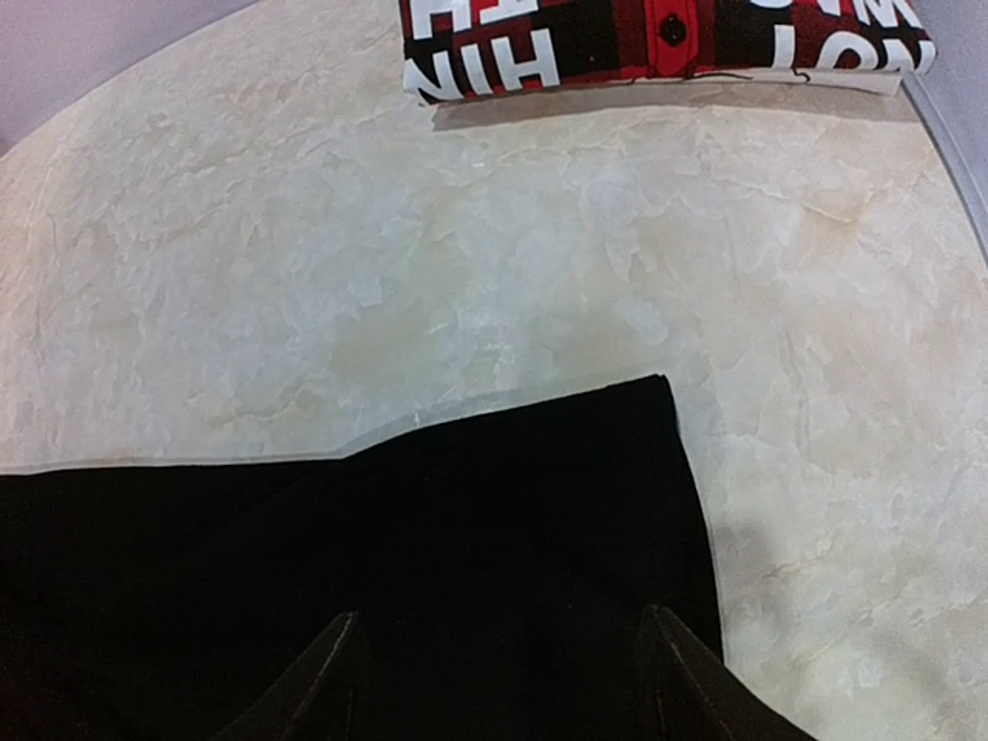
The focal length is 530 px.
If the gripper's fingertips can travel only 65 mm, is the black garment @ 499,547 out of reach? Answer in JSON. -> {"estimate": true}
Determine whether the cloth @ 468,47 lies to the left or right of the gripper fingers in image coordinates. Answer in JSON. -> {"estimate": "left"}
For the cloth @ 468,47 to reach the black garment @ 499,547, which vertical direction in the image does it need to move? Answer in JSON. -> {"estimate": "down"}
